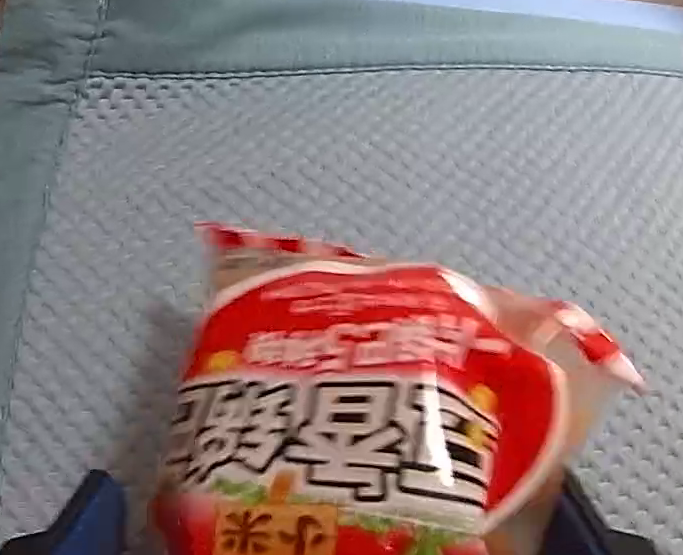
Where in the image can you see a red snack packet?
(353, 438)

